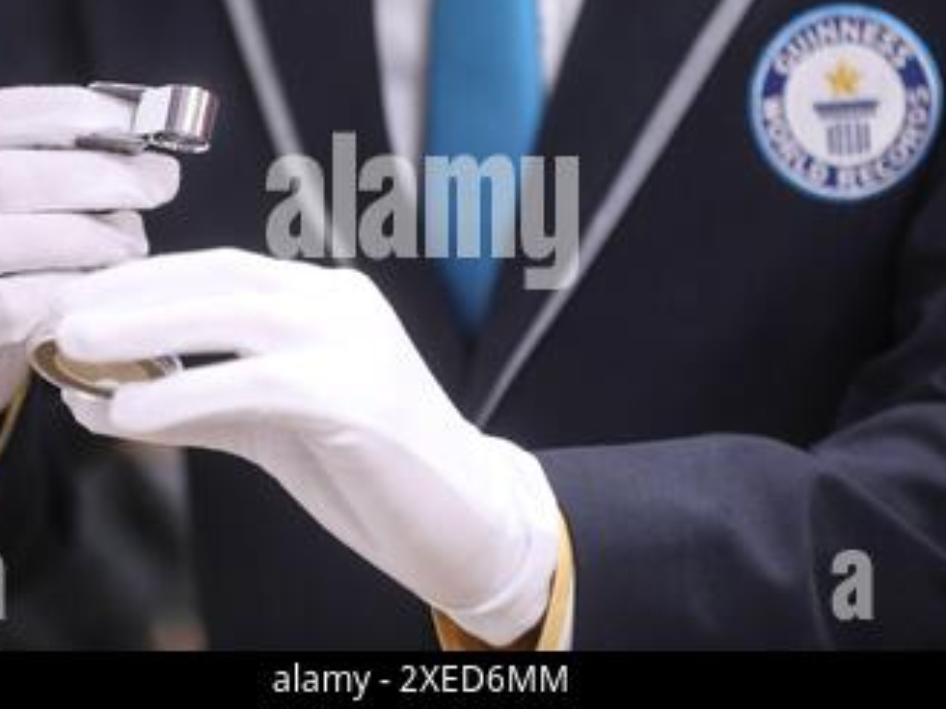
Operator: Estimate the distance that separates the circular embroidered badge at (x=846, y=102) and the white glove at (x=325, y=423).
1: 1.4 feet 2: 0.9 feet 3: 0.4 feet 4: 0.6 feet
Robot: 2
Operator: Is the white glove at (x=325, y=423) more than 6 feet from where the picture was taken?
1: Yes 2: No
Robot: 2
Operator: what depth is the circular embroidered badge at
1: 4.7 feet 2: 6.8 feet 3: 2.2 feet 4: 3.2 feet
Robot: 1
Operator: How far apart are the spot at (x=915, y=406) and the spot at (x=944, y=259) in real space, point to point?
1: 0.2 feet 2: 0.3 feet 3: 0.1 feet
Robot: 1
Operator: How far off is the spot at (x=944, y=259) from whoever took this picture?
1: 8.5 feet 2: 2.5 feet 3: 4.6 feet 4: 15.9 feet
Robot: 3
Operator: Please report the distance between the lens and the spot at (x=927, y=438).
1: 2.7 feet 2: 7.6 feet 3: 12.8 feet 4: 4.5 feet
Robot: 4
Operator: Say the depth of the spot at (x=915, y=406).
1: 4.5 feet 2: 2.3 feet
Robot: 1
